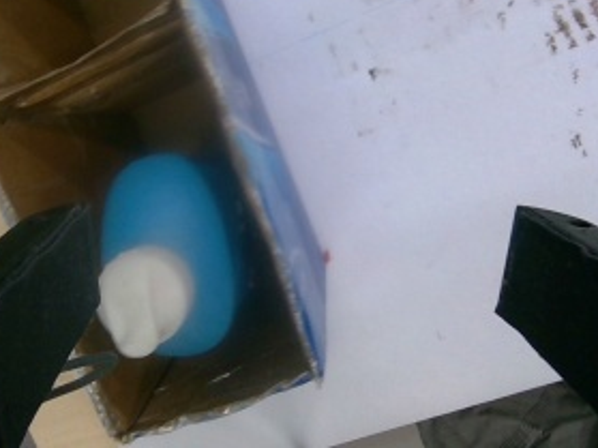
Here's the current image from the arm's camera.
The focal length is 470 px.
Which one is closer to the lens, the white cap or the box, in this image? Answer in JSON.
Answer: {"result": "white cap"}
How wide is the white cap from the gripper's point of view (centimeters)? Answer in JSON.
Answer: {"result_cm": 3.2}
